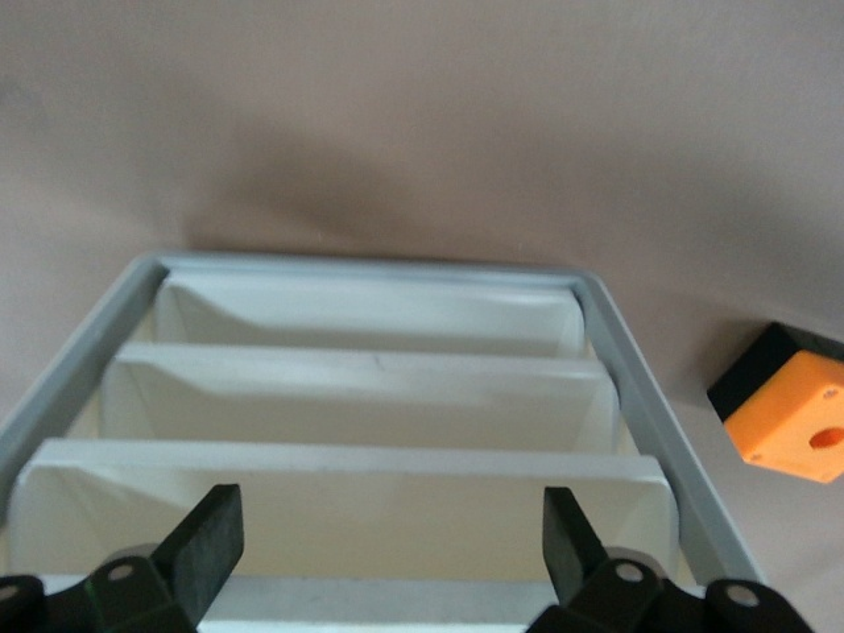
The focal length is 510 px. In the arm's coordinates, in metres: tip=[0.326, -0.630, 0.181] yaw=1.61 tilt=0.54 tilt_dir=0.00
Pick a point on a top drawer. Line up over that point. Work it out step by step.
Top drawer: pixel (383, 600)
Going straight down, the gripper lands at: (413, 242)
Gap right in the picture ≈ -0.004 m
Gap up in the picture ≈ -0.022 m
Picture right, in the arm's axes = (cos(yaw), sin(yaw)) = (cos(1.61), sin(1.61)) = (-0.039, 0.999)
Picture up, in the arm's axes = (-sin(yaw), cos(yaw)) = (-0.999, -0.039)
Move = gap right · picture right + gap up · picture up = -0.004 · (-0.039, 0.999) + (-0.022) · (-0.999, -0.039) = (0.022, -0.003) m
New position = tip + move = (0.326, -0.630) + (0.022, -0.003) = (0.348, -0.633) m
Distance to move = √(0.022² + (-0.003)²) = 0.022 m
Lined up already (within 0.02 m)? 0.022 ≥ 0.02, so no
